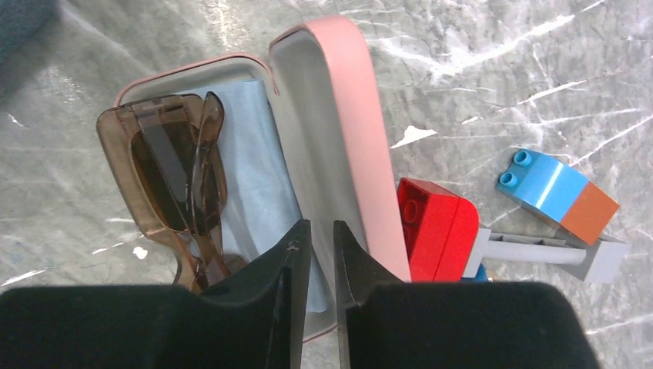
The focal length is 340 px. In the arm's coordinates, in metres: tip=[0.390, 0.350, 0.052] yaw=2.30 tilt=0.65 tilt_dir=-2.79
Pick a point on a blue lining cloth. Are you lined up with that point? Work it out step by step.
Blue lining cloth: pixel (258, 177)
Spot straight below the gripper: (312, 212)
Error right in the picture ~ -0.024 m
Error up in the picture ~ 0.016 m
Picture right, in the arm's axes = (cos(yaw), sin(yaw)) = (cos(2.30), sin(2.30)) = (-0.666, 0.746)
Picture up, in the arm's axes = (-sin(yaw), cos(yaw)) = (-0.746, -0.666)
Move = error right * picture right + error up * picture up = -0.024 * (-0.666, 0.746) + 0.016 * (-0.746, -0.666) = (0.004, -0.029) m
New position = tip + move = (0.390, 0.350) + (0.004, -0.029) = (0.394, 0.321) m
Distance to move = sqrt(0.004**2 + (-0.029)**2) = 0.029 m
Lined up (within 0.02 m)? 0.029 >= 0.02, so no
